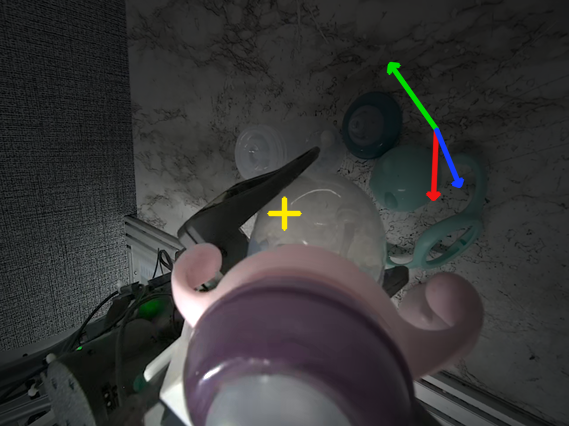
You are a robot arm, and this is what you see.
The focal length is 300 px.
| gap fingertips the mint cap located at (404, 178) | 10.5 inches |
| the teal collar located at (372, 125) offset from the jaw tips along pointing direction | 11.2 inches |
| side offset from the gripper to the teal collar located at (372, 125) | 4.3 inches to the right |
